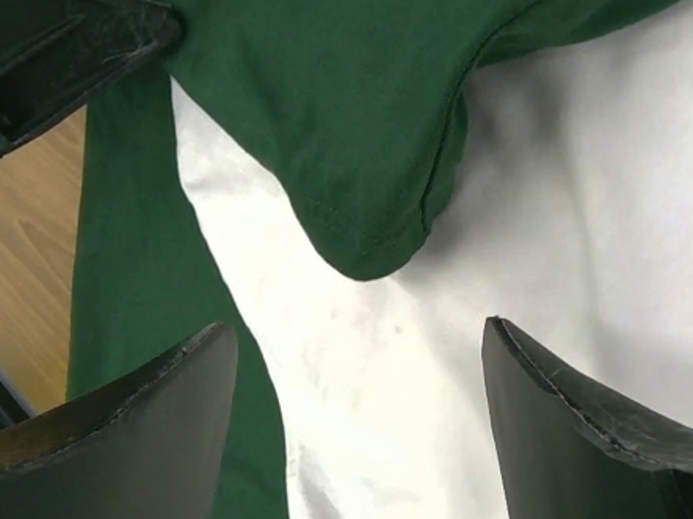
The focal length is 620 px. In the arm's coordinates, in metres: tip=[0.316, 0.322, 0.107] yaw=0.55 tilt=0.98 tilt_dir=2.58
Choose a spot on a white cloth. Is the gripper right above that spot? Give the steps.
White cloth: at (663, 207)
Spot straight below the gripper: (477, 306)
Error right in the image ~ 0.057 m
Error up in the image ~ 0.030 m
Image right, in the arm's axes = (cos(yaw), sin(yaw)) = (cos(0.55), sin(0.55)) = (0.853, 0.523)
Image up, in the arm's axes = (-sin(yaw), cos(yaw)) = (-0.523, 0.853)
Move = error right * image right + error up * image up = 0.057 * (0.853, 0.523) + 0.030 * (-0.523, 0.853) = (0.033, 0.055) m
New position = tip + move = (0.316, 0.322) + (0.033, 0.055) = (0.349, 0.377) m
Distance to move = sqrt(0.033**2 + 0.055**2) = 0.064 m
Lined up (within 0.02 m)? 0.064 >= 0.02, so no
